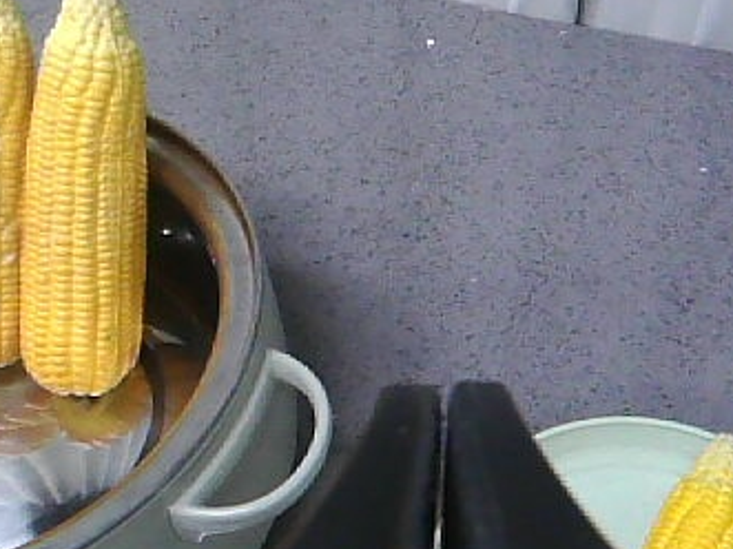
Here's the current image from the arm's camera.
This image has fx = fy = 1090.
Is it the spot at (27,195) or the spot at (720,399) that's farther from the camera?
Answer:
spot at (720,399)
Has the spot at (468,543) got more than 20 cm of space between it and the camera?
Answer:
No.
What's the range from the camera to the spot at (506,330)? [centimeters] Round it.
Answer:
57
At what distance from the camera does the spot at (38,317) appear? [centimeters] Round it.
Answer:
46
